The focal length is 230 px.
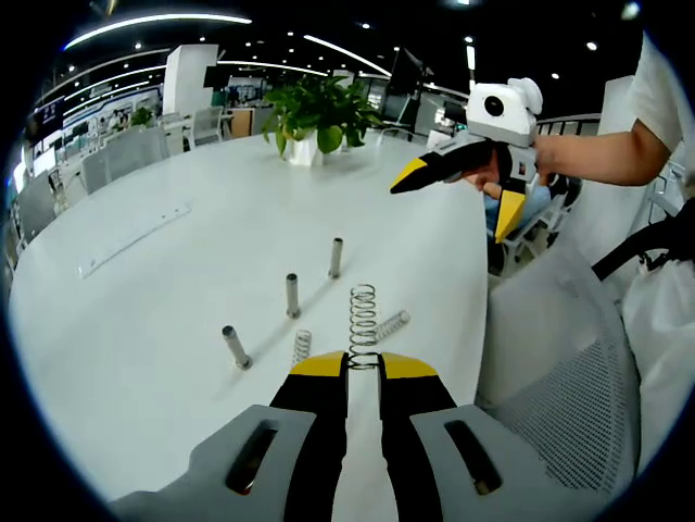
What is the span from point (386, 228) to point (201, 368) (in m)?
0.377

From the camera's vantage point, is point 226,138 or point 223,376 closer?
point 223,376

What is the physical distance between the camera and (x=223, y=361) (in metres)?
0.182

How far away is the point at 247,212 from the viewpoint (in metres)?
0.402

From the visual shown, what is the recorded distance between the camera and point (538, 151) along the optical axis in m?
0.183

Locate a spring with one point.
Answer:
(361,310)

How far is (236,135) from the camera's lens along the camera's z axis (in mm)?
3764

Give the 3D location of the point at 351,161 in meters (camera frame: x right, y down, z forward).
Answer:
(-0.025, -0.340, 0.799)

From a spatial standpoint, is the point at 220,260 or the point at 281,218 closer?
the point at 220,260

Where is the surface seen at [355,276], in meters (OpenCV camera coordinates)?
(-0.003, 0.031, 0.318)

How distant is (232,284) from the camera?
10.35 inches

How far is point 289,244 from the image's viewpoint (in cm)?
34.9

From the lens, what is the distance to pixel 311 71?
181.40 inches

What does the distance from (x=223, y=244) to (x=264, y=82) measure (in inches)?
257.68

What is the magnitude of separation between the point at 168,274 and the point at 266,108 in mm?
4815

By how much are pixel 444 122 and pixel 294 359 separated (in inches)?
223.14

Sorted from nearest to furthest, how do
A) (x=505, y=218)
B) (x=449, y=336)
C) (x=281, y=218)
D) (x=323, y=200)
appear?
(x=505, y=218)
(x=449, y=336)
(x=281, y=218)
(x=323, y=200)

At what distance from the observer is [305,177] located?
0.589 metres
